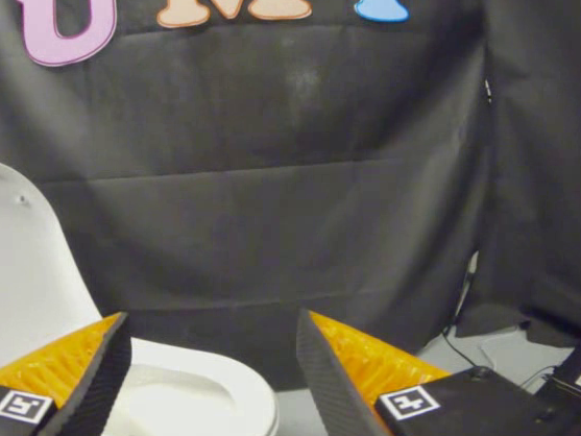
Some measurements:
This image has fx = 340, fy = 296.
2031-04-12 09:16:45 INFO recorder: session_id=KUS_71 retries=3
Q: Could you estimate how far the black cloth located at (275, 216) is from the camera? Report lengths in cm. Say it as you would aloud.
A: Eighty centimetres.
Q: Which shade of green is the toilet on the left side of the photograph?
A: The toilet is white, not green.
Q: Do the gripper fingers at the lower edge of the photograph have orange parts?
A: Yes, the gripper fingers have orange parts.
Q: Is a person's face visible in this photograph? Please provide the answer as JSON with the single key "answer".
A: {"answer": "no"}
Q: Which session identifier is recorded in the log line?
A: KUS_71
